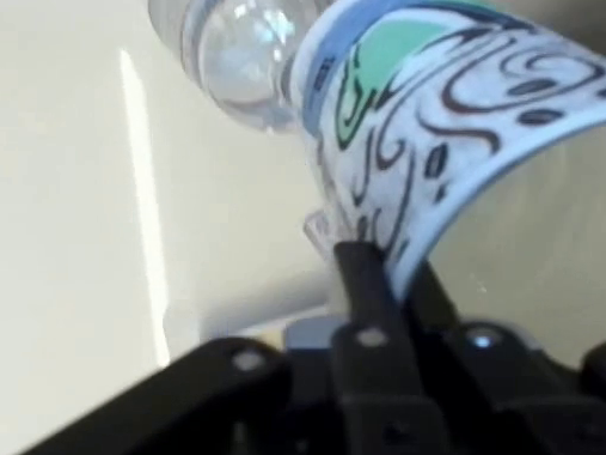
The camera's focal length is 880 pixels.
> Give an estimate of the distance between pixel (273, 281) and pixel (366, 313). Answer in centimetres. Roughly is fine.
42
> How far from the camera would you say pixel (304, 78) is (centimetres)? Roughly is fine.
23
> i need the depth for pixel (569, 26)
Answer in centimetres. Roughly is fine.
55
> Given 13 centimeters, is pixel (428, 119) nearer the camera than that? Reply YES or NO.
NO
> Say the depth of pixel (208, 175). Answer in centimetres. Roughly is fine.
51
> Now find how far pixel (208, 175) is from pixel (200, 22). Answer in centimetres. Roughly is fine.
12
